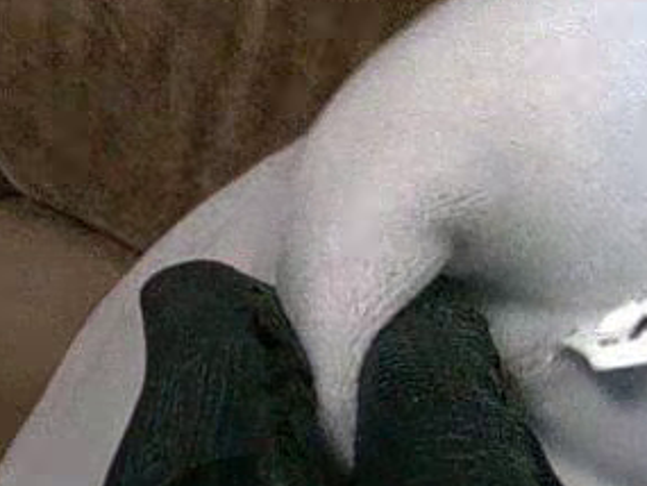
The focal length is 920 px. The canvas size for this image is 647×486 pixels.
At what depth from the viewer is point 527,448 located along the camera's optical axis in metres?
0.068

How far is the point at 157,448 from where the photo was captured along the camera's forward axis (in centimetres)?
6.5

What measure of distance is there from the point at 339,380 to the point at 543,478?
0.73 inches

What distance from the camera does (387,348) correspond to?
7.7 cm

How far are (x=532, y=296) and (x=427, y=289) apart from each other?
1.2 cm

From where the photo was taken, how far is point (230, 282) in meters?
0.081

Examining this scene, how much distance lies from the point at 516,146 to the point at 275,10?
1.011 ft

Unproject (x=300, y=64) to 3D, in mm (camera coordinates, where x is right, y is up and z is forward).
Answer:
(-10, 75, 386)

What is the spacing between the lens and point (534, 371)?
9.3cm

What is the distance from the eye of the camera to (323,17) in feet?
1.225

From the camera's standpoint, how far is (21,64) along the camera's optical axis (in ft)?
1.469

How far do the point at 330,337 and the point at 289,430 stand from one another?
1.4cm

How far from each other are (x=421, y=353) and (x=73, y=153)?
42.1cm

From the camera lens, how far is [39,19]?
0.430m

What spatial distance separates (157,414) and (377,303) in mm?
22

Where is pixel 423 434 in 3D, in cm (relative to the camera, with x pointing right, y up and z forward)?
(0.7, -1.4, 6.9)

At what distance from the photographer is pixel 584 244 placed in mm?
91

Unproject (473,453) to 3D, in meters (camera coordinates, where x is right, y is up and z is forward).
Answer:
(0.010, -0.015, 0.067)
